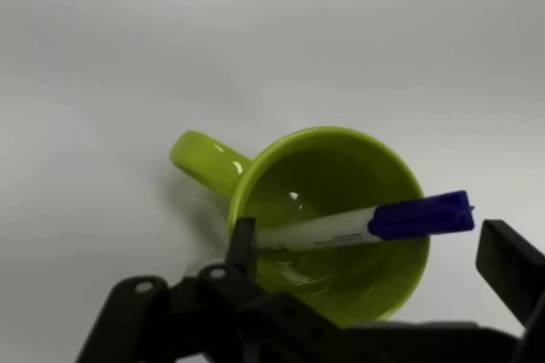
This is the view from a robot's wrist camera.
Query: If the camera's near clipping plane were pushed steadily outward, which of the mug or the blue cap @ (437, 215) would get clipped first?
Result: the blue cap
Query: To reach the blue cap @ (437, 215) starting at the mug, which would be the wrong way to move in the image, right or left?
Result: left
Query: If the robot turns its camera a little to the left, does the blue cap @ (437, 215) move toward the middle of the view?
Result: no
